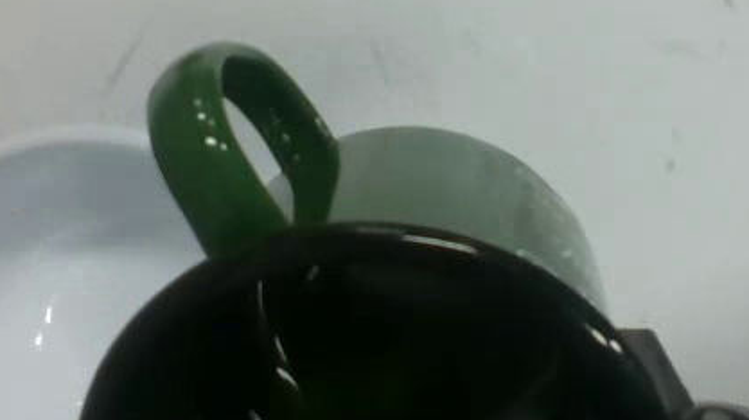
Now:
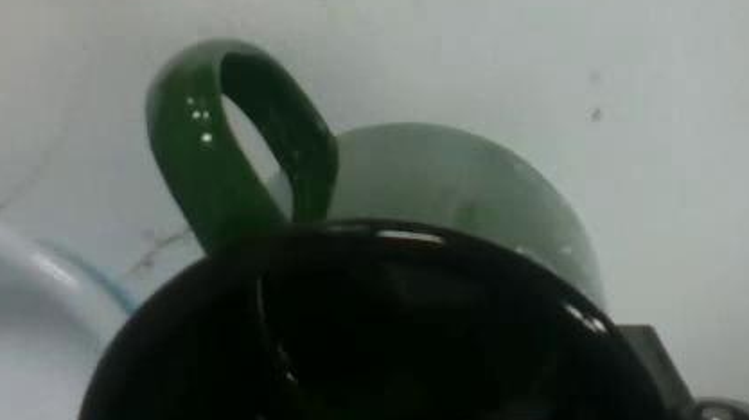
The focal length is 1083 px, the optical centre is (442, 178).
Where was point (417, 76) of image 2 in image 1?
[533, 111]
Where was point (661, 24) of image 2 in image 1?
[734, 105]
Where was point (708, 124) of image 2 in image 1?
out of view
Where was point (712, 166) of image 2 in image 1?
out of view
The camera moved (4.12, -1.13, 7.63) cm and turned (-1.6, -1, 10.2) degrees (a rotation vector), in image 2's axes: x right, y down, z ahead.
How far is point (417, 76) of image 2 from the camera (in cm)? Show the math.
Same point in image 1: (533, 111)
Lens distortion: small
With the camera's turn undone = (533, 111) rotated by (1.6, 1, -10.2) degrees = (536, 64)
Shift in x = 536 - 417 = 119 px
Pixels from centre = 536 - 442 = 94 px
Depth = (focal length · move right - pixels from centre · move ahead) / shift = (1083 · 4.12 - 94 · 7.63) / 119 = (4461.96 - 717.22) / 119 = 3744.74 / 119 = 31.5 cm
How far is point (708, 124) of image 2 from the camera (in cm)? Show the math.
Same point in image 1: out of view, so can't triangulate
Estimated depth ≈ 31.5 cm
